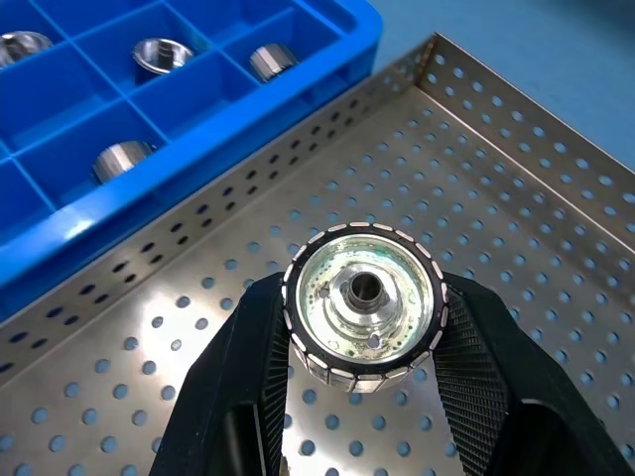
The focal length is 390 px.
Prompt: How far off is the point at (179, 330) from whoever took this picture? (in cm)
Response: 20.6

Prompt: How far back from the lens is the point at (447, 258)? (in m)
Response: 0.242

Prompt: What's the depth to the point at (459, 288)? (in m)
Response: 0.081

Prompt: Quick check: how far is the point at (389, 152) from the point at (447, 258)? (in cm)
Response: 8.2

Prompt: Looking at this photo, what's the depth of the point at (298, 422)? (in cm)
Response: 19.3

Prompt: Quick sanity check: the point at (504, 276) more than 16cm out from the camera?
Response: yes

